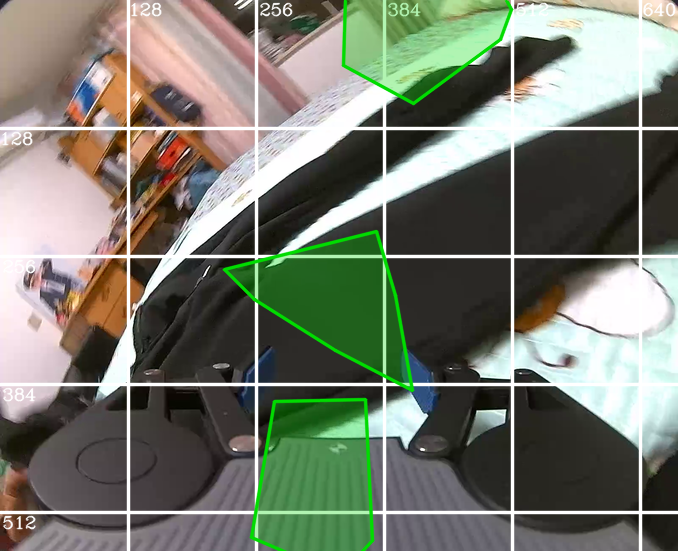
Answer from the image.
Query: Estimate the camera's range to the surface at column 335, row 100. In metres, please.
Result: About 1.04 metres
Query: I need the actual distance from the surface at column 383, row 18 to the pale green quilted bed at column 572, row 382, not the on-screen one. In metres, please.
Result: About 2.48 metres
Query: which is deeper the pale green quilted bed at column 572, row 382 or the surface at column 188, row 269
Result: The surface at column 188, row 269
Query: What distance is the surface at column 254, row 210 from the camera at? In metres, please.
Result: About 0.39 metres
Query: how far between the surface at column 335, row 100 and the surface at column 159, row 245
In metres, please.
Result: About 1.77 metres
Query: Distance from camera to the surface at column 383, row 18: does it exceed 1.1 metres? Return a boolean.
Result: True
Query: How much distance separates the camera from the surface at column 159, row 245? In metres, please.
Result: About 2.11 metres
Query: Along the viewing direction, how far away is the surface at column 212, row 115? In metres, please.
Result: About 2.10 metres
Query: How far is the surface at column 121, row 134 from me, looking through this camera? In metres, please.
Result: About 1.88 metres
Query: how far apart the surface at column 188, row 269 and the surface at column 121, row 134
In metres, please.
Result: About 2.27 metres
